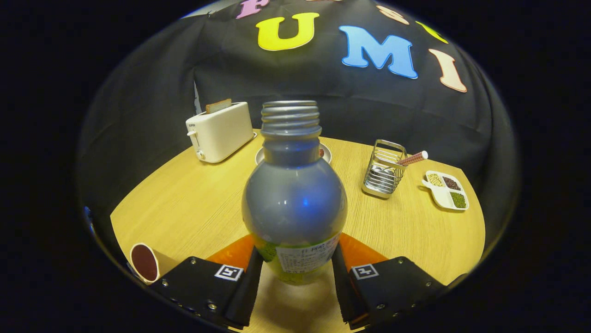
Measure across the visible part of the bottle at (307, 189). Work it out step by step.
Actual span: about 5.7 cm
Endpoints: (244, 189), (344, 189)
Span in the image = 344 - 244 = 100 px
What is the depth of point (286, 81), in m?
0.559
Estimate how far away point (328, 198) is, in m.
0.075
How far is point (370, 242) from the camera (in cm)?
21.1
